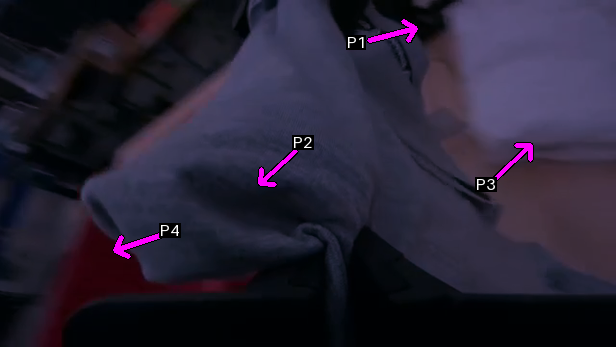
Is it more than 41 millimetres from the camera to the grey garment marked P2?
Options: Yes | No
Yes
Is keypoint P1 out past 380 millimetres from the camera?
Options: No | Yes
Yes
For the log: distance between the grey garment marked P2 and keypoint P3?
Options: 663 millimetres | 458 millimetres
458 millimetres
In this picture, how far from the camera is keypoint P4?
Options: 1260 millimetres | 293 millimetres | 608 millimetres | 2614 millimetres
608 millimetres
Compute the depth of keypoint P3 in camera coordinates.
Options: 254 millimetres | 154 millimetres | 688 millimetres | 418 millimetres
418 millimetres
